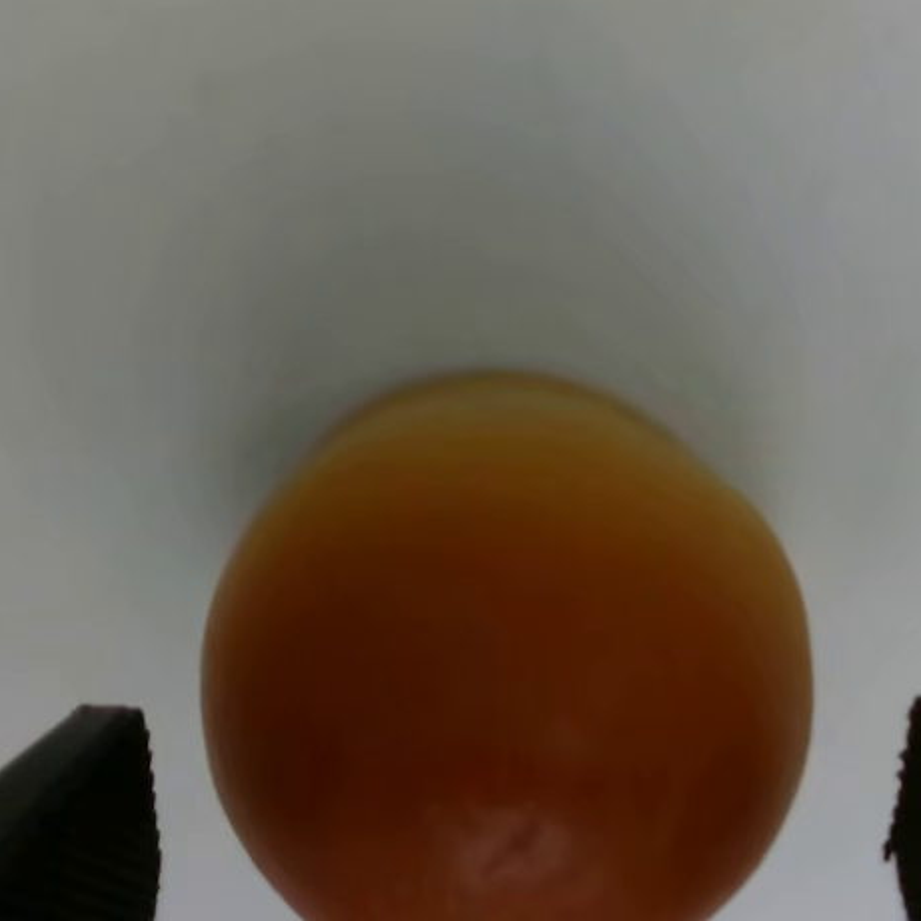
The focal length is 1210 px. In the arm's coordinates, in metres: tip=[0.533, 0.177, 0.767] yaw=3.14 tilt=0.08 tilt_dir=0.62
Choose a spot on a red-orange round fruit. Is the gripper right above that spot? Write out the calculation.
Red-orange round fruit: at (506, 652)
Where the gripper would land: (520, 745)
Gap right in the picture ≈ -0.001 m
Gap up in the picture ≈ 0.015 m
Picture right, in the arm's axes = (cos(yaw), sin(yaw)) = (cos(3.14), sin(3.14)) = (-1.000, 0.002)
Picture up, in the arm's axes = (-sin(yaw), cos(yaw)) = (-0.002, -1.000)
Move = gap right * picture right + gap up * picture up = -0.001 * (-1.000, 0.002) + 0.015 * (-0.002, -1.000) = (0.001, -0.015) m
New position = tip + move = (0.533, 0.177) + (0.001, -0.015) = (0.534, 0.162) m
Length of the move = sqrt(0.001^2 + (-0.015)^2) = 0.015 m
Lined up (within 0.02 m)? 0.015 < 0.02, so yes
